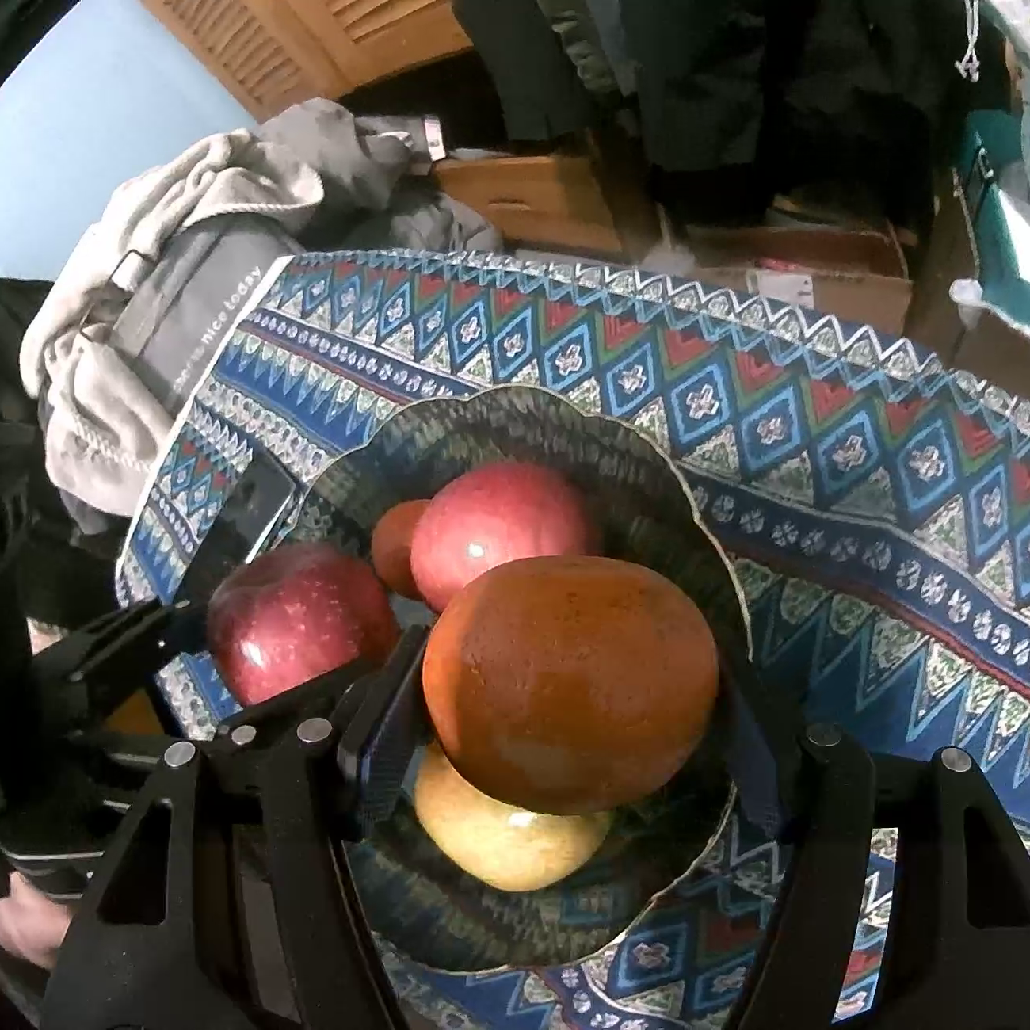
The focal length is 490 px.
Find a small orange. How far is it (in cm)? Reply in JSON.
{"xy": [391, 534], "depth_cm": 21.1}
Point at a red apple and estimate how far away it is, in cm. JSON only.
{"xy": [303, 609], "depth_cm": 12.7}
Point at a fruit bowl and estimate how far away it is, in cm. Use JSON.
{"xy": [440, 917], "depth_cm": 16.9}
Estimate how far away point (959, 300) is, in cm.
23.6
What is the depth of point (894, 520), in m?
0.144
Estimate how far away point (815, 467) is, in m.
0.180
